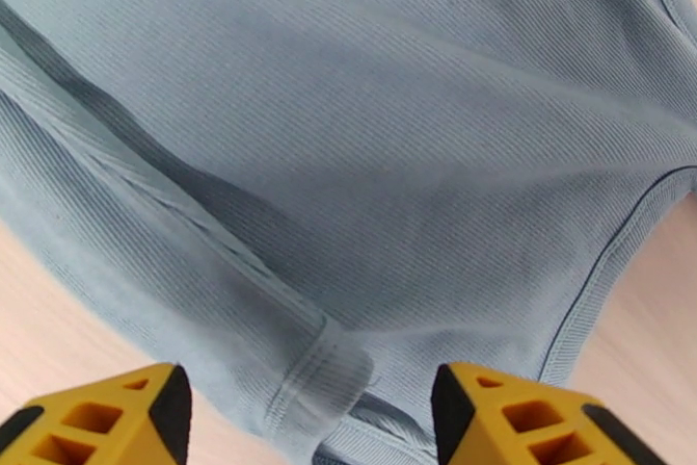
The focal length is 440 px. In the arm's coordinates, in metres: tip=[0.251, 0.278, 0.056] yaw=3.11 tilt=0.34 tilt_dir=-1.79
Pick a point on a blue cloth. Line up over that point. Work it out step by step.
Blue cloth: at (343, 121)
Going straight down, the gripper lands at: (319, 318)
Offset right in the picture: about 0.008 m
Offset up in the picture: about 0.058 m
Picture right, in the arm's axes = (cos(yaw), sin(yaw)) = (cos(3.11), sin(3.11)) = (-1.000, 0.032)
Picture up, in the arm's axes = (-sin(yaw), cos(yaw)) = (-0.032, -1.000)
Move = offset right * picture right + offset up * picture up = 0.008 * (-1.000, 0.032) + 0.058 * (-0.032, -1.000) = (-0.010, -0.058) m
Target = tip + move = (0.251, 0.278) + (-0.010, -0.058) = (0.241, 0.220) m
Distance to move = sqrt((-0.010)^2 + (-0.058)^2) = 0.059 m
Lined up before moving (within 0.02 m)? 0.059 >= 0.02, so no
